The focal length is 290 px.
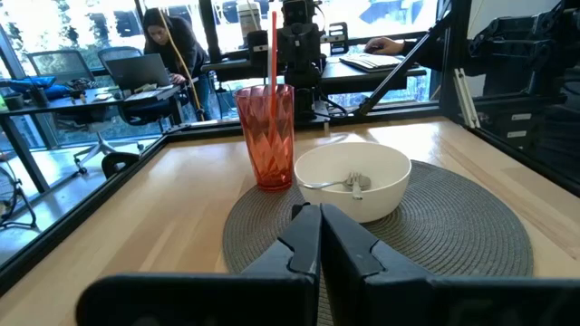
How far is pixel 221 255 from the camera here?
351 millimetres

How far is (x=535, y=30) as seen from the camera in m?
0.74

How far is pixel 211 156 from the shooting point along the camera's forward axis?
666 millimetres

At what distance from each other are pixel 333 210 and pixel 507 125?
0.85m

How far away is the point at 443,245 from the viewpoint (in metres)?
0.32

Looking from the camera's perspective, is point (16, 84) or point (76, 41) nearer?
point (16, 84)

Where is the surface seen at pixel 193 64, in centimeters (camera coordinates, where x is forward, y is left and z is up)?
(220.0, 74.8, 76.3)

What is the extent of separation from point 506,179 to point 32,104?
7.908 ft

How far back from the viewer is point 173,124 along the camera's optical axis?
214.5cm

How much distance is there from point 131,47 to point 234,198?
2.69 m

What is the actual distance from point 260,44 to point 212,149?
0.48 meters

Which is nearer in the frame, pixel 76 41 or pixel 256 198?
pixel 256 198

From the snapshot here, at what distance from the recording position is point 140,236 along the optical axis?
16.08 inches

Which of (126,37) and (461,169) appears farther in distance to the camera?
(126,37)

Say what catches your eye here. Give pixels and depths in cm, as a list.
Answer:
- silver fork [356, 184]: 45.3 cm

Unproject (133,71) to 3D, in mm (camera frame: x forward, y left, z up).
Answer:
(1878, 1026, 613)

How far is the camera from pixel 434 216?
1.221 ft

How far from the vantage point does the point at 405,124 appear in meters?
0.72
